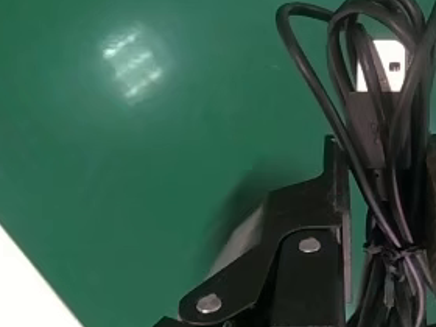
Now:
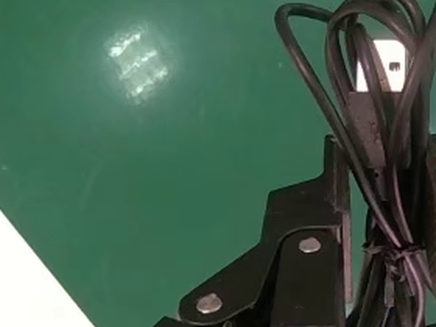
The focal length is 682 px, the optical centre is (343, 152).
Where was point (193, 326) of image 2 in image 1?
on the gripper
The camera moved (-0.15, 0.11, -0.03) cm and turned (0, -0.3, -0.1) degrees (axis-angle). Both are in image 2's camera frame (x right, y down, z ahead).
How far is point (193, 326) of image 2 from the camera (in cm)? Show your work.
Match in image 1: it moves with the camera, so can't triangulate
Estimated depth ~ 9.5 cm
